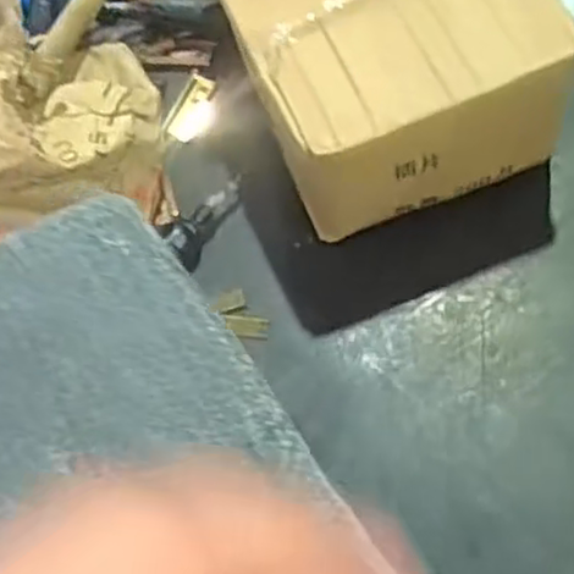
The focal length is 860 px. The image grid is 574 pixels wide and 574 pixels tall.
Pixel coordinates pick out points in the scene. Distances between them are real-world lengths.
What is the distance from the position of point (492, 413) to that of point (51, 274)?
55.4cm

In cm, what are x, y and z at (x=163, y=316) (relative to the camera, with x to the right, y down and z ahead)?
(-5.2, 1.3, 36.5)

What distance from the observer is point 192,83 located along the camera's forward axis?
1.02 meters

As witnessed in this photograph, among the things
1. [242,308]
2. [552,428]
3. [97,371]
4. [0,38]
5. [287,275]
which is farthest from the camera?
[287,275]

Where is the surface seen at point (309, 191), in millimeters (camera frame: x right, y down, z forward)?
(24, -100, 890)

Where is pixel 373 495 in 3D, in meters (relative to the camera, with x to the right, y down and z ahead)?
(0.081, 0.195, 0.814)

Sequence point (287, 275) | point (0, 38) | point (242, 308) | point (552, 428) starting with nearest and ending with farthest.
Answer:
point (0, 38), point (552, 428), point (242, 308), point (287, 275)

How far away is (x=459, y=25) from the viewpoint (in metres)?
0.76

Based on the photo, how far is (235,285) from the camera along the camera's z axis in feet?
3.06

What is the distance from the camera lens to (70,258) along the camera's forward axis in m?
0.39

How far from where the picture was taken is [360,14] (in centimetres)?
77.4

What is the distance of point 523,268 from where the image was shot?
895 mm

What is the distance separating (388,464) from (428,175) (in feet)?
0.91

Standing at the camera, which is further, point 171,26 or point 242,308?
point 171,26

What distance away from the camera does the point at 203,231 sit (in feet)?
3.08

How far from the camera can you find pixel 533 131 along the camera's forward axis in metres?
0.83

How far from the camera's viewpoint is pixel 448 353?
0.85 meters

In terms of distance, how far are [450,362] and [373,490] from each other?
5.76 inches

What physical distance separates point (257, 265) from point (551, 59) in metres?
0.37

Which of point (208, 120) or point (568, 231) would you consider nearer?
point (568, 231)

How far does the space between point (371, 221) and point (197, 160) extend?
0.762 feet

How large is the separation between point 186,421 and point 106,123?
0.56 m
